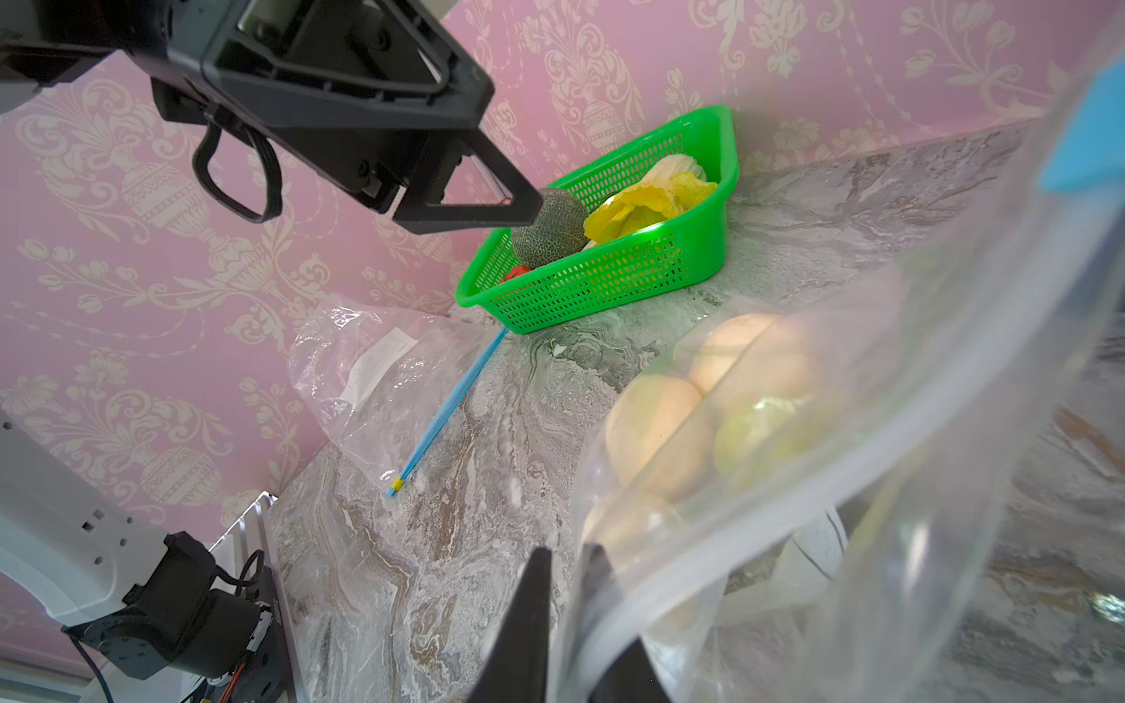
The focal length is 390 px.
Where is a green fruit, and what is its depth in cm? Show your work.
Location: (552, 238)
Opposite edges: (511, 240), (585, 210)
Apparent size = √((585 − 511)² + (240 − 210)²) = 80 px
Physical size ≈ 11.1 cm
Distance from the camera = focal length × physical size / apparent size = 390 × 11.1 / 80 = 54.1 cm
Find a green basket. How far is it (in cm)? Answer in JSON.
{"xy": [674, 255], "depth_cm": 40.6}
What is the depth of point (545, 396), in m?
0.454
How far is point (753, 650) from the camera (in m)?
0.212
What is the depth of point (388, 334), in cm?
63.3
